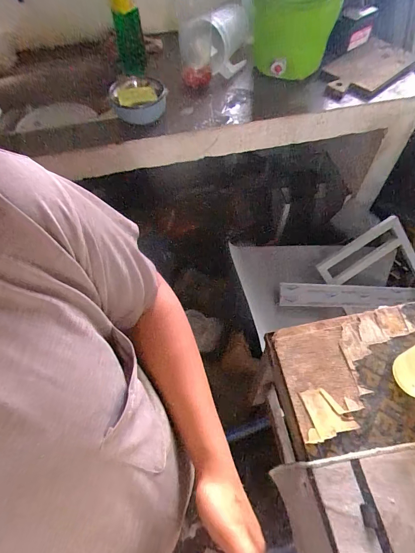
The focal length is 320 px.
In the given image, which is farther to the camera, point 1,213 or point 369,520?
point 369,520

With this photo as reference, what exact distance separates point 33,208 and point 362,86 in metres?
1.04

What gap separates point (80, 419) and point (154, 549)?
0.608 ft

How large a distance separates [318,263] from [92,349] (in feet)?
3.30

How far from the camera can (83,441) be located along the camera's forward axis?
222 millimetres

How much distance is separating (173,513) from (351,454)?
31.3 cm

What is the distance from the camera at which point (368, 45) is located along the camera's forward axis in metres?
1.11

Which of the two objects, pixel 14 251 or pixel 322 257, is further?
pixel 322 257

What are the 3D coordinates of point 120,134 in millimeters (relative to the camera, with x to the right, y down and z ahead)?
(-250, -409, 929)

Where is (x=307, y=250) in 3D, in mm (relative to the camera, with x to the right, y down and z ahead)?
(347, -92, 1125)

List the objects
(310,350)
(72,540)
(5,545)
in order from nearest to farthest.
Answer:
(5,545) → (72,540) → (310,350)

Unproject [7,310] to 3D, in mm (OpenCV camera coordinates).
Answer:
(-121, 21, 196)

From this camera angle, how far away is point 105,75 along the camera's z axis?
3.066 ft

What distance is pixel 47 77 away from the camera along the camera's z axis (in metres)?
1.02

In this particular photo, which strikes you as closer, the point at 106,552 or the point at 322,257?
the point at 106,552

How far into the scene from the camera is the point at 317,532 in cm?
62.5

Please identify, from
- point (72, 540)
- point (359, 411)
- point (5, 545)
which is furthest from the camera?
point (359, 411)

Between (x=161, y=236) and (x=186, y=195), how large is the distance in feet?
0.64

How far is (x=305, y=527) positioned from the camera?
637 millimetres

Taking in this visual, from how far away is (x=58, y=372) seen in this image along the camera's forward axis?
0.696 ft

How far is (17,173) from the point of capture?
8.14 inches

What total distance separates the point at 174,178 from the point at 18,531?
0.99 m

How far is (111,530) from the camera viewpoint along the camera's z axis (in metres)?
0.26
